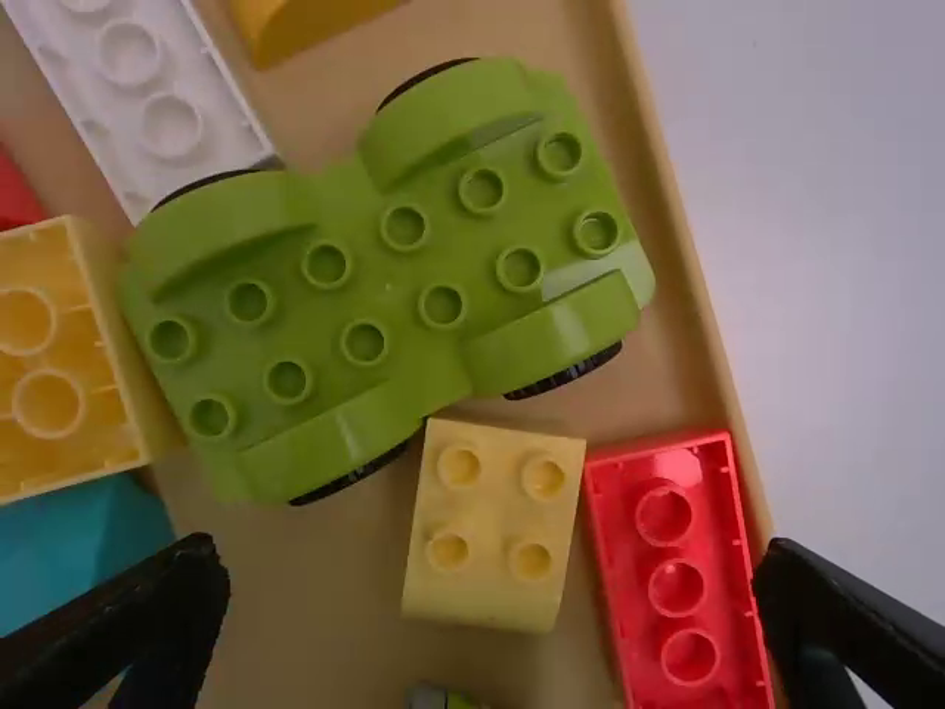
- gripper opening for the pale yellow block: 3 centimeters
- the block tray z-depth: 13 centimeters
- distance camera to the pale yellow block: 11 centimeters
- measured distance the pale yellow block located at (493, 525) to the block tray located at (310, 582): 5 centimeters
